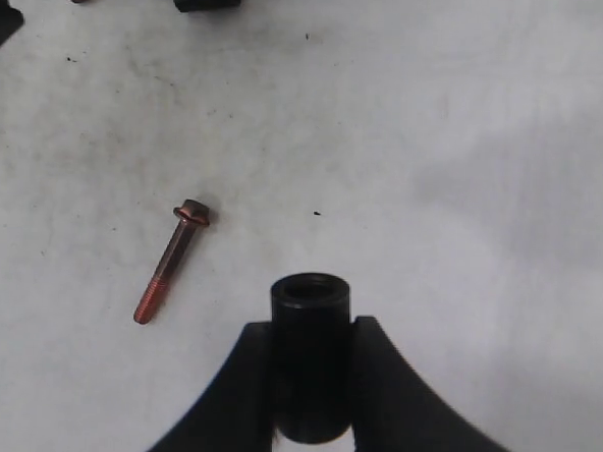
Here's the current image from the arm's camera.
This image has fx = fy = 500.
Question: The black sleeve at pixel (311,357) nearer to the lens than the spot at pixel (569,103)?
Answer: Yep.

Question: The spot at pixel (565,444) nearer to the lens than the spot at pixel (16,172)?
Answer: Yep.

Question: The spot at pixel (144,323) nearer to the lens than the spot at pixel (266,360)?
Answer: Nope.

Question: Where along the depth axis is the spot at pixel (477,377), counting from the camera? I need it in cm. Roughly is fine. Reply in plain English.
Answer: 24 cm.

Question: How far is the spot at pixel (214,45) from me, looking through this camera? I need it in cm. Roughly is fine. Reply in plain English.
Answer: Approximately 27 cm.

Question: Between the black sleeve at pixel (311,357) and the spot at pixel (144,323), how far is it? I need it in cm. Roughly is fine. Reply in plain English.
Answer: Roughly 19 cm.

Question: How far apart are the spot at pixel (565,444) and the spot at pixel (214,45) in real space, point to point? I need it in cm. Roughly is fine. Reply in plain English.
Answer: 26 cm

